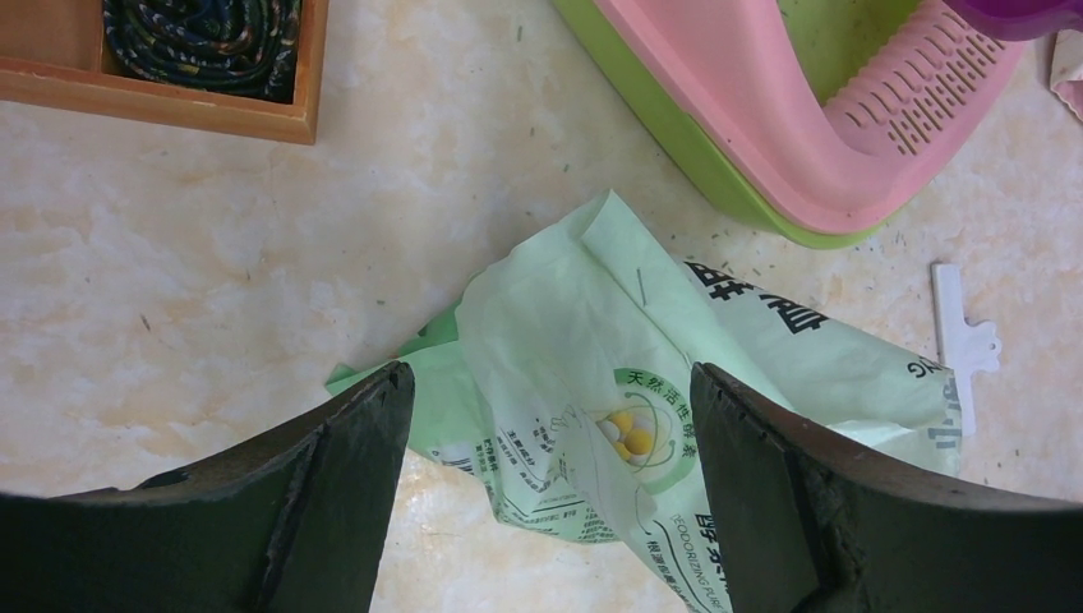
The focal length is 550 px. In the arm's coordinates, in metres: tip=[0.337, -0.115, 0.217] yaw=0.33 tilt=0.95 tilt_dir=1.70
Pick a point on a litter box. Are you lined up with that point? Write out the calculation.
Litter box: at (810, 101)
Where the gripper would land, going straight down: (499, 364)
Gap right in the image ≈ 0.161 m
Gap up in the image ≈ 0.131 m
Image right, in the arm's axes = (cos(yaw), sin(yaw)) = (cos(0.33), sin(0.33)) = (0.946, 0.324)
Image up, in the arm's axes = (-sin(yaw), cos(yaw)) = (-0.324, 0.946)
Move = gap right · image right + gap up · image up = 0.161 · (0.946, 0.324) + 0.131 · (-0.324, 0.946) = (0.110, 0.176) m
New position = tip + move = (0.337, -0.115) + (0.110, 0.176) = (0.447, 0.061) m
Length of the move = √(0.110² + 0.176²) = 0.208 m
Lined up (within 0.02 m)? 0.208 ≥ 0.02, so no
